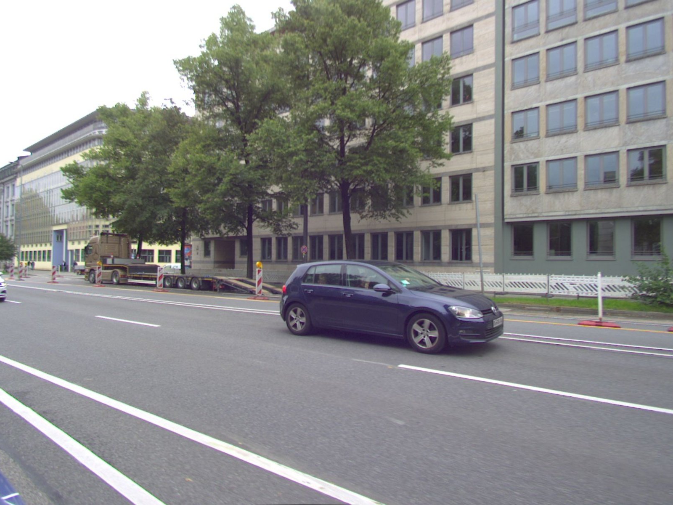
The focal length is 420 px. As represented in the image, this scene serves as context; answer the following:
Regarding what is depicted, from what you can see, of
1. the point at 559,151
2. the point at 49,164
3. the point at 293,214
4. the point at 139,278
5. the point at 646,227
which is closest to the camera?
the point at 559,151

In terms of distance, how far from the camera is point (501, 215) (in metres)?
25.1

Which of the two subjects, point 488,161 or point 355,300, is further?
point 488,161

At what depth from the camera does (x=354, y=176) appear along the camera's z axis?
20421 mm

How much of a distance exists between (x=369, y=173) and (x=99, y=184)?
70.9ft

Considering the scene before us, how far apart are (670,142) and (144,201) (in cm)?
3041

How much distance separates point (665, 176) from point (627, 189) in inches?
59.7

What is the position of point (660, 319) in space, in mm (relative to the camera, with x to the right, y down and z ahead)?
(9743, 1968, 13352)

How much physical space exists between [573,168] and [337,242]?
52.6 feet

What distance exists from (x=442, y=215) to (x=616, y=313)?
1278 cm

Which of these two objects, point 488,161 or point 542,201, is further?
point 488,161

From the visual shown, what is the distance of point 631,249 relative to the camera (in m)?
21.6

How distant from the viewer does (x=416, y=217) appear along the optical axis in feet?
92.9

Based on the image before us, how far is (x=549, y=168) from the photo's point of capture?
77.8 ft

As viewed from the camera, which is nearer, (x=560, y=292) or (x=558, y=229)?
(x=560, y=292)

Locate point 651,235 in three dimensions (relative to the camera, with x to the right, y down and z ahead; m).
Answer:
(18.07, -0.97, 25.45)

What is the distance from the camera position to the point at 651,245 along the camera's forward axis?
25406 mm

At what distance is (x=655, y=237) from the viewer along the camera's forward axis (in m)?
25.3

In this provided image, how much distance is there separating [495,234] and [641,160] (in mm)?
8797

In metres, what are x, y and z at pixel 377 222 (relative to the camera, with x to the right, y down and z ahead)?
(2.86, -2.06, 30.10)

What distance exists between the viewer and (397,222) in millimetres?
29099

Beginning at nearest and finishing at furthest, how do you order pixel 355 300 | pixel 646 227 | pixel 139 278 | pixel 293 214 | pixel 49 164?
1. pixel 355 300
2. pixel 646 227
3. pixel 139 278
4. pixel 293 214
5. pixel 49 164

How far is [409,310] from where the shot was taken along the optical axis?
698 centimetres
